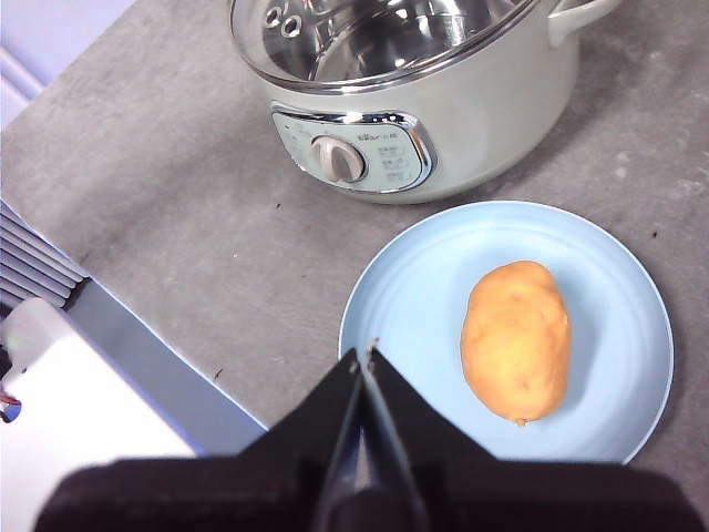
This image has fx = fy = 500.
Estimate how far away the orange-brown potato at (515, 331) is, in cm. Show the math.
Real size ≈ 9.0 cm
Edge pixels: (515, 263), (515, 421)
Apparent size = 421 - 263 = 158 px
Depth = focal length * real size / apparent size = 500 * 9.0 / 158 = 28.5 cm
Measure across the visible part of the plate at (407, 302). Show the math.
Real size ≈ 19.7 cm
Edge pixels: (393, 241), (659, 414)
Apparent size = sqrt((659 - 393)^2 + (414 - 241)^2) = 317 px
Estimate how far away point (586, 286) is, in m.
0.327
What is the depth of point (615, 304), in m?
0.314
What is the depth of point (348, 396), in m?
0.102
